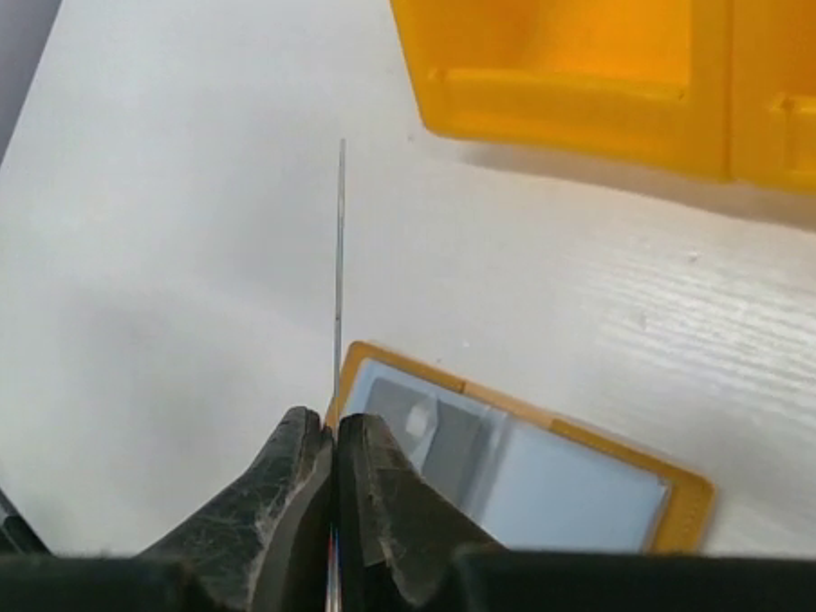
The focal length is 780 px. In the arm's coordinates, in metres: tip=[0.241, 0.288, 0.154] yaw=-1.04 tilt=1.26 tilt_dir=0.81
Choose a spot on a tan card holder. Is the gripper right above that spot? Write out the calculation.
Tan card holder: pixel (672, 511)
Spot straight below the gripper: (625, 487)
Offset right in the picture ~ 0.014 m
Offset up in the picture ~ -0.008 m
Picture right, in the arm's axes = (cos(yaw), sin(yaw)) = (cos(-1.04), sin(-1.04)) = (0.506, -0.862)
Picture up, in the arm's axes = (-sin(yaw), cos(yaw)) = (0.862, 0.506)
Move = offset right * picture right + offset up * picture up = 0.014 * (0.506, -0.862) + (-0.008) * (0.862, 0.506) = (0.000, -0.016) m
Target = tip + move = (0.241, 0.288) + (0.000, -0.016) = (0.241, 0.272) m
Distance to move = sqrt(0.000**2 + (-0.016)**2) = 0.016 m
Lined up (within 0.02 m)? 0.016 < 0.02, so yes
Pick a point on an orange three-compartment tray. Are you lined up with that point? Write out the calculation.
Orange three-compartment tray: pixel (564, 87)
Spot straight below the gripper: (625, 487)
Offset right in the picture ~ 0.010 m (measured in the arm's xy plane; from this camera angle, the point appears left of the landing spot)
Offset up in the picture ~ 0.123 m
Picture right, in the arm's axes = (cos(yaw), sin(yaw)) = (cos(-1.04), sin(-1.04)) = (0.506, -0.862)
Picture up, in the arm's axes = (-sin(yaw), cos(yaw)) = (0.862, 0.506)
Move = offset right * picture right + offset up * picture up = 0.010 * (0.506, -0.862) + 0.123 * (0.862, 0.506) = (0.111, 0.054) m
Target = tip + move = (0.241, 0.288) + (0.111, 0.054) = (0.352, 0.342) m
Distance to move = sqrt(0.111**2 + 0.054**2) = 0.123 m
Lined up (within 0.02 m)? 0.123 >= 0.02, so no
